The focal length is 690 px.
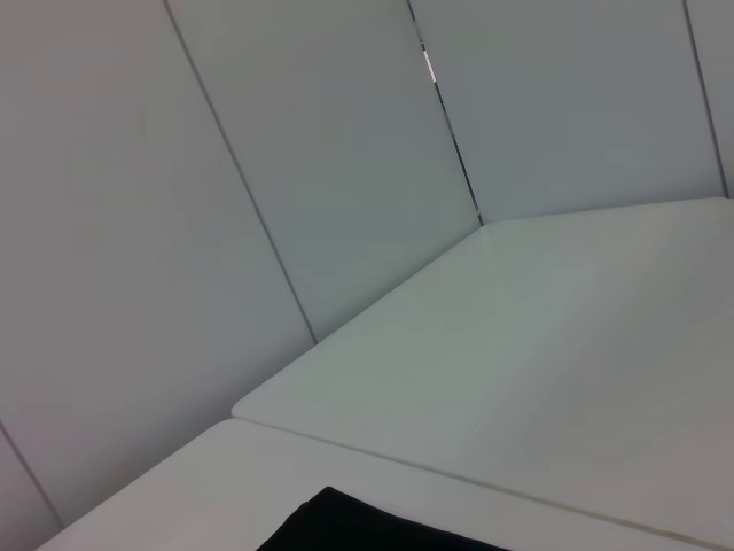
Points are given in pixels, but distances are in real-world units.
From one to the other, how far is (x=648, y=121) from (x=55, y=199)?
0.758m

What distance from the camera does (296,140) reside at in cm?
98.9

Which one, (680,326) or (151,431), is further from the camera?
(151,431)

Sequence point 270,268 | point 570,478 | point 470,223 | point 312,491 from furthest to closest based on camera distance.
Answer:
1. point 470,223
2. point 270,268
3. point 312,491
4. point 570,478

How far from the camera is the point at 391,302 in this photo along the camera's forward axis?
1.041 metres

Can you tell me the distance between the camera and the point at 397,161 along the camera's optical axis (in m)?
1.101

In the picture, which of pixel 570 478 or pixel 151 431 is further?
pixel 151 431

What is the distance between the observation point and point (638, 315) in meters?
0.715

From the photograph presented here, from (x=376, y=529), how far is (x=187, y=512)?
244 mm

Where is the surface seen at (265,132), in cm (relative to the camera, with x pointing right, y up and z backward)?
(-14.9, 20.0, -96.0)

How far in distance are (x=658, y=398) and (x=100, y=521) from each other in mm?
575

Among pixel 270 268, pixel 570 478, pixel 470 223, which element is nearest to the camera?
pixel 570 478

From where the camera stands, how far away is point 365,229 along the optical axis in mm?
1073

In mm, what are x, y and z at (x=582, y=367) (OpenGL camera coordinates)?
(197, -85, -661)

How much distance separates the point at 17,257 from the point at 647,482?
2.254ft

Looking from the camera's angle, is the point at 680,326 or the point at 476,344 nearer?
the point at 680,326

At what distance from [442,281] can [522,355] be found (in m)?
0.324

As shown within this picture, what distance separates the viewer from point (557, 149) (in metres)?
1.050

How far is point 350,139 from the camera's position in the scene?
3.426 feet

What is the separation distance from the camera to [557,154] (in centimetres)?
105.5

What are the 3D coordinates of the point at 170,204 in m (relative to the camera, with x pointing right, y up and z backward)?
(-0.259, 0.093, -0.890)

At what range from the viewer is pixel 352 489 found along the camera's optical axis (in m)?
0.618

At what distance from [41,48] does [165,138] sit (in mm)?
166
